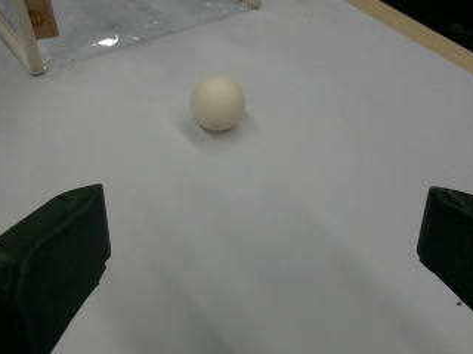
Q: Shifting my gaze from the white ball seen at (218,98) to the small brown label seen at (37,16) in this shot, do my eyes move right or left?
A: left
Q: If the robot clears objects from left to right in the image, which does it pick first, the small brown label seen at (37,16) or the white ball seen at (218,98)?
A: the small brown label
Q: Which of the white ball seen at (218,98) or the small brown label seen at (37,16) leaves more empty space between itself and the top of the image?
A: the white ball
